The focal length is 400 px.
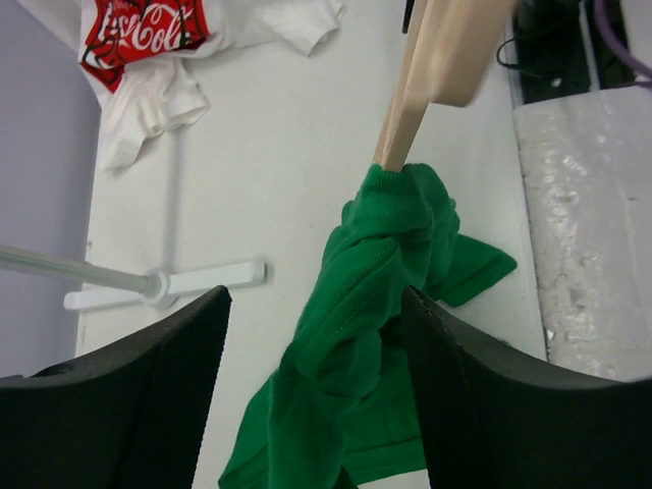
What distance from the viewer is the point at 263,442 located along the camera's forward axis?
1.601 feet

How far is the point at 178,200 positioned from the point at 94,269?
0.614 ft

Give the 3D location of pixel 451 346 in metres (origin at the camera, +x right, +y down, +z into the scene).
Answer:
(0.029, 0.024, 0.095)

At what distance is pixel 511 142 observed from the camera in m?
0.472

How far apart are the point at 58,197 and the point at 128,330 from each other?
28.4cm

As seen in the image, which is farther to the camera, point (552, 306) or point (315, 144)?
point (315, 144)

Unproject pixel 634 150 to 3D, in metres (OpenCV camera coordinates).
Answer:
(0.323, -0.104, 0.420)

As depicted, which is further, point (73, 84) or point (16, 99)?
point (73, 84)

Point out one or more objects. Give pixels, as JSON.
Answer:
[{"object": "hanger", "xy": [433, 61]}]

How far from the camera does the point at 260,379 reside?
0.528 metres

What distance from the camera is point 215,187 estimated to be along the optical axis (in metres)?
0.618

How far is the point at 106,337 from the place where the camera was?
643 millimetres

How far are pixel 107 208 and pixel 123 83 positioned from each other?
22.7 cm

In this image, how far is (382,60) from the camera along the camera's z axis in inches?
21.91

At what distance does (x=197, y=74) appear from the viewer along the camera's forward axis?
0.678 meters

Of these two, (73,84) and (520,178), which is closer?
(520,178)

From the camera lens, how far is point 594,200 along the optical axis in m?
0.423

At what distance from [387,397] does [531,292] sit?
0.648ft
